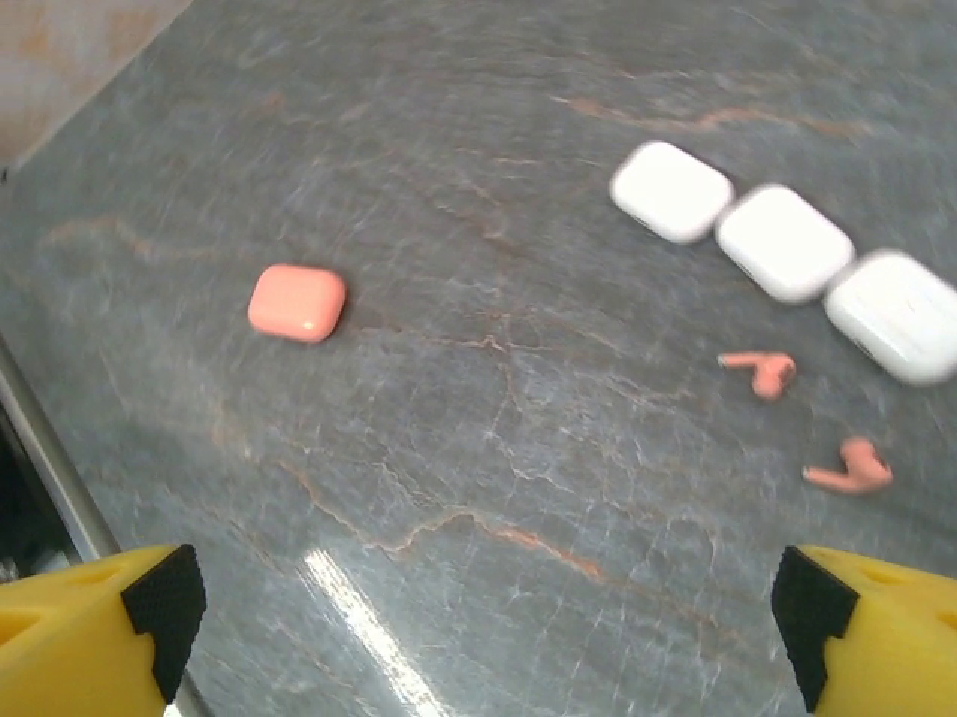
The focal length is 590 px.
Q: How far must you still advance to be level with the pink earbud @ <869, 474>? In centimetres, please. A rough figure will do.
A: Approx. 13 centimetres.
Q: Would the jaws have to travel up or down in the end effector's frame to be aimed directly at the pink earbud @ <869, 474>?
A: Move down.
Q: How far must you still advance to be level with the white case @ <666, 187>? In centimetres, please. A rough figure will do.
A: Approx. 25 centimetres.
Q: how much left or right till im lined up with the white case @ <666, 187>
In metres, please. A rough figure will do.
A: Just about 0.10 metres to the right.
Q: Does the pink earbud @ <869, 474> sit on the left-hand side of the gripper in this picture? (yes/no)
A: No.
